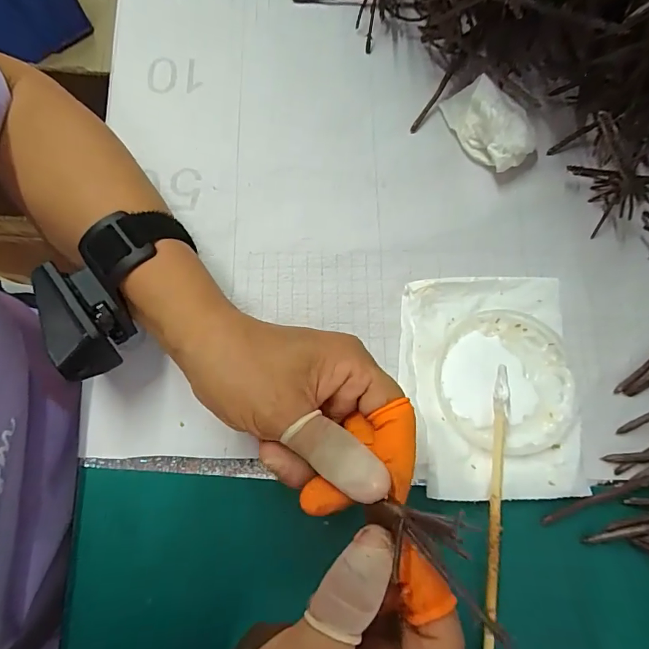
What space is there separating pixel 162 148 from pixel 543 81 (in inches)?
11.23

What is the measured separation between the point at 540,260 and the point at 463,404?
11.5cm

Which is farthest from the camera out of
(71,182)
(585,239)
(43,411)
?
(585,239)

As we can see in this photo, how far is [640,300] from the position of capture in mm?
286

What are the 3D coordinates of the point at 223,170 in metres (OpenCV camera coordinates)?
(-0.073, -0.111, 0.304)

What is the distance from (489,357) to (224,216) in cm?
20.4

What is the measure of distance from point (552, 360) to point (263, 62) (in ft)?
1.011

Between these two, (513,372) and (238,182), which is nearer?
(513,372)

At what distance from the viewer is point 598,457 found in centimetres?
26.0

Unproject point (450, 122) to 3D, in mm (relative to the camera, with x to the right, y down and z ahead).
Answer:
(93, -149, 311)

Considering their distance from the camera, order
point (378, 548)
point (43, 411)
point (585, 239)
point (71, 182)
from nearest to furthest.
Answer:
point (378, 548), point (71, 182), point (43, 411), point (585, 239)

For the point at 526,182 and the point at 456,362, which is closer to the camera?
the point at 456,362

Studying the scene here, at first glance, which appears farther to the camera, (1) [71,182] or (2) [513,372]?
(2) [513,372]

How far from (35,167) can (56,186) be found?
0.014m

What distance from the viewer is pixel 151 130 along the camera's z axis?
31.2cm

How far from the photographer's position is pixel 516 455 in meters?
0.258

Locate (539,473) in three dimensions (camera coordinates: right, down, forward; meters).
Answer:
(0.130, 0.090, 0.255)

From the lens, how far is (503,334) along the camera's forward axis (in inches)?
10.91

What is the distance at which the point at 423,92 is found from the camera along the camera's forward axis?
320 mm

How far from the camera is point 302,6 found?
342 millimetres

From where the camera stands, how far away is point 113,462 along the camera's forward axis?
257 mm

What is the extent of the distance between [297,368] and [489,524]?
152mm

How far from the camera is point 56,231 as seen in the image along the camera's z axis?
0.808ft
